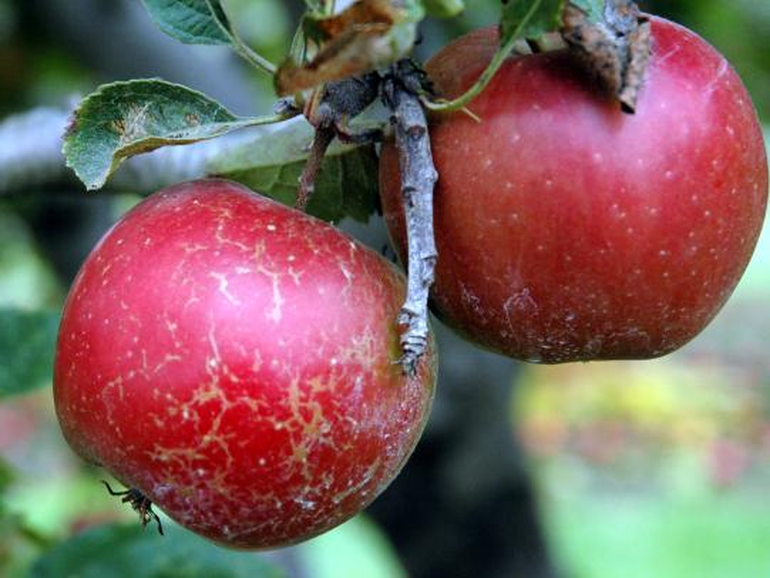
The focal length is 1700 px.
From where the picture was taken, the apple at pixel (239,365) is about 32 centimetres away.
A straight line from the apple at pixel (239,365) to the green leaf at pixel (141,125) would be 5 centimetres long.
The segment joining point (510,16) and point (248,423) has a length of 9 centimetres.
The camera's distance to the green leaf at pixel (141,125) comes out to 34 centimetres.
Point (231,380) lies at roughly 32 centimetres from the camera.
